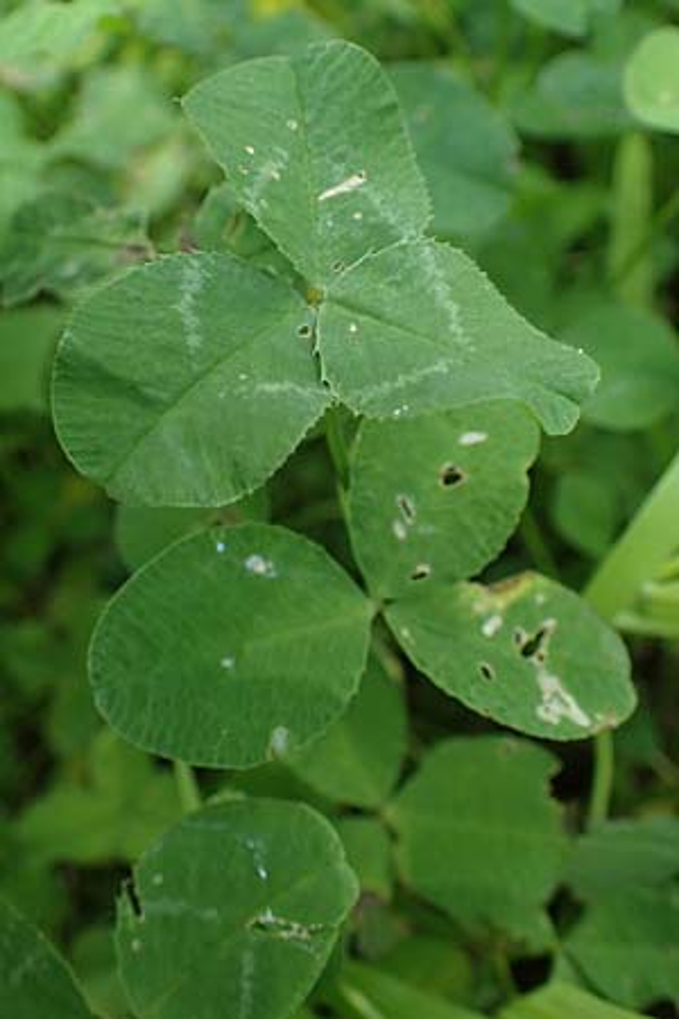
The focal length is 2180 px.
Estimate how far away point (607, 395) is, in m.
0.208
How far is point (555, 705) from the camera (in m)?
0.157
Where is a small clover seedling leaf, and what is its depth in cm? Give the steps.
Pixel: (231, 648)
Edges: (96, 694), (367, 603)
Span in pixels = sqrt((367 - 96)^2 + (694 - 603)^2) = 286 px
Actual span ≈ 2.0 cm
Depth = focal length * actual span / span in pixels = 2180 * 2.0 / 286 = 15.2 cm
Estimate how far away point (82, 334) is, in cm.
14.5
